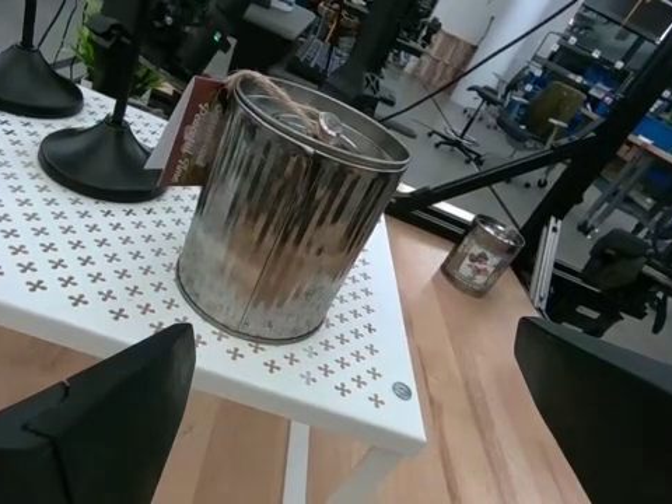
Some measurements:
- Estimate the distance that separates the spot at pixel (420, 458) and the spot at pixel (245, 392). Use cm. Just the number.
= 24.3
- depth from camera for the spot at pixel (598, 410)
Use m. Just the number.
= 0.083
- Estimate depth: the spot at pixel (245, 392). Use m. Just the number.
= 0.176
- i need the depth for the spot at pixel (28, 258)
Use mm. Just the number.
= 174
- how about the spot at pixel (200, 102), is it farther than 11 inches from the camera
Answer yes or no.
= no
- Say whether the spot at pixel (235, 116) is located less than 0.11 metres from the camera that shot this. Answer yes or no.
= no
